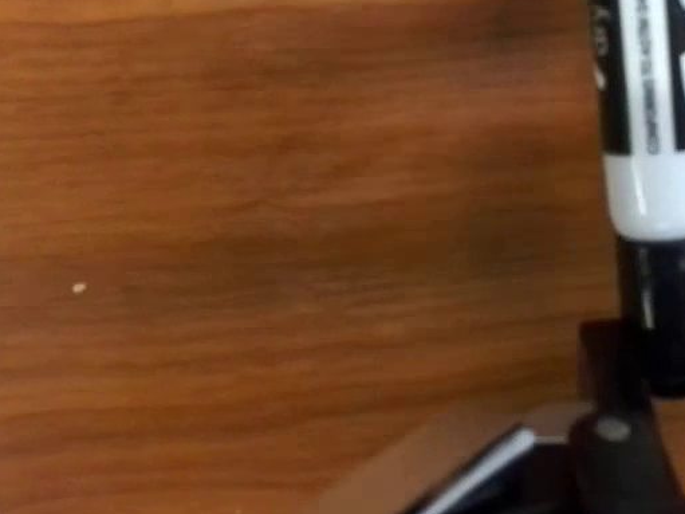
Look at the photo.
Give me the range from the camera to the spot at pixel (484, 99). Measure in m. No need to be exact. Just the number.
0.19

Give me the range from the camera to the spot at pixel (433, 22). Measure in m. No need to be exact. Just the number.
0.19

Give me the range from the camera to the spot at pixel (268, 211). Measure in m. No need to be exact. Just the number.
0.21

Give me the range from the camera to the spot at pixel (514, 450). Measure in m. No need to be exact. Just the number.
0.12

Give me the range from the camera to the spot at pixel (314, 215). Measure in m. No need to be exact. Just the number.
0.20

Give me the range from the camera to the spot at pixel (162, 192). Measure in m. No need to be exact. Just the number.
0.21

